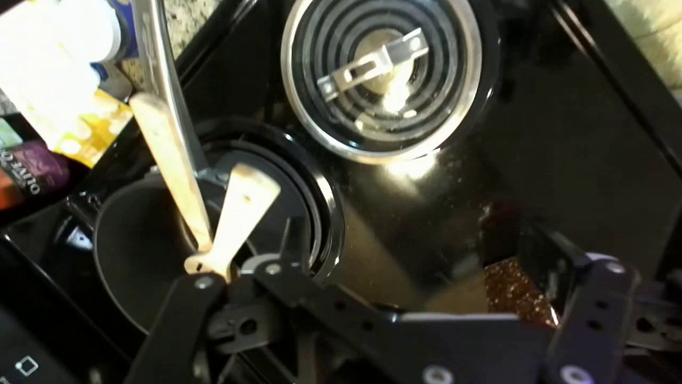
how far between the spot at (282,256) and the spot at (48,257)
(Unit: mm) My estimate is 554 mm.
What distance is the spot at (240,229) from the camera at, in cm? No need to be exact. I'd estimate 27 cm.
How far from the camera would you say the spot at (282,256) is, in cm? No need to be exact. 13 cm from the camera.
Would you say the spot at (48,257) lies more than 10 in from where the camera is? Yes.
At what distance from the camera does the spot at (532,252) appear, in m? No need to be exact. Looks like 0.15 m.
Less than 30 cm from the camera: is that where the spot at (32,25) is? No.
